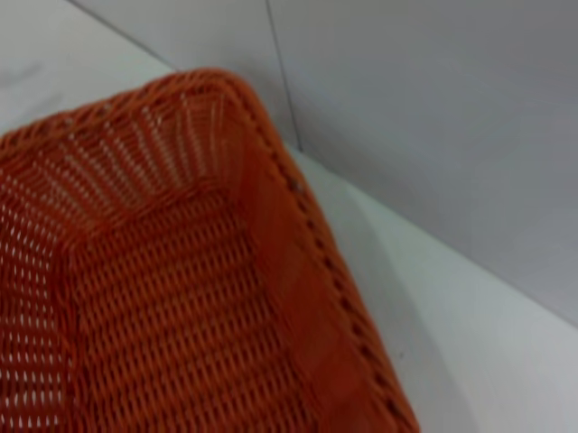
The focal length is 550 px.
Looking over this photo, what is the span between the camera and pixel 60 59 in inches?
21.25

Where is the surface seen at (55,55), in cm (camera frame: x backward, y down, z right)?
(-54.5, -16.0, -23.6)

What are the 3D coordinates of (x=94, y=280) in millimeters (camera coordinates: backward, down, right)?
(-391, 45, -142)

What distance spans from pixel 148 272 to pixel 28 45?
1.054 feet

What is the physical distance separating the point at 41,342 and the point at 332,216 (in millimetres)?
214

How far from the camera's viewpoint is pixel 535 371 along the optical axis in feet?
1.057

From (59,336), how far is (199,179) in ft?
0.476

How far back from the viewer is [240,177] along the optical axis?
15.17 inches

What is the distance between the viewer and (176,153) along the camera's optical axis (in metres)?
0.395

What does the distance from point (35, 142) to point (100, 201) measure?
0.214 ft

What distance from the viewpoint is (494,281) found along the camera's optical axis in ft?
1.165

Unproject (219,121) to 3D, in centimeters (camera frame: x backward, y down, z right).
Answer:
(-37.9, -6.7, -5.2)

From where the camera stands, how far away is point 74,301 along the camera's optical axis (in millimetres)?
385

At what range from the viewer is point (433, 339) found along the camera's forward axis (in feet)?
1.117

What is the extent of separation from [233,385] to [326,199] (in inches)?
5.87

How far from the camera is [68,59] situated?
53.8cm

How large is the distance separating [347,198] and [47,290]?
22.2 cm

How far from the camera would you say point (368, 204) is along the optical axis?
0.401 meters
